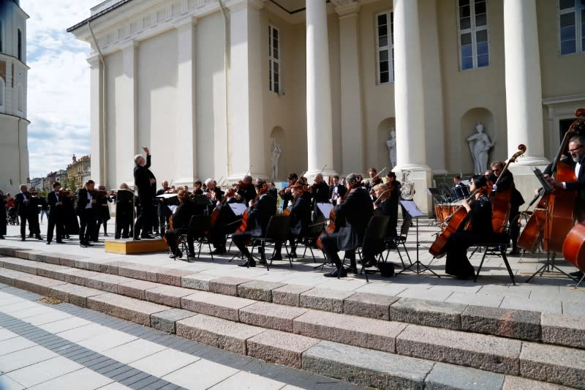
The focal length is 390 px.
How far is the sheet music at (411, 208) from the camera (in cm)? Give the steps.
Endpoints: (403, 200), (420, 217)
True size ≈ 36.3 cm
Size in pixels = √((420 - 403)² + (217 - 200)²) = 24 px
Depth = focal length × true size / size in pixels = 390 × 36.3 / 24 = 589.9 cm
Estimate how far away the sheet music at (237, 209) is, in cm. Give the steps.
Endpoints: (230, 207), (247, 207)
True size ≈ 34.1 cm
Size in pixels = 247 - 230 = 17 px
Depth = focal length × true size / size in pixels = 390 × 34.1 / 17 = 782.3 cm
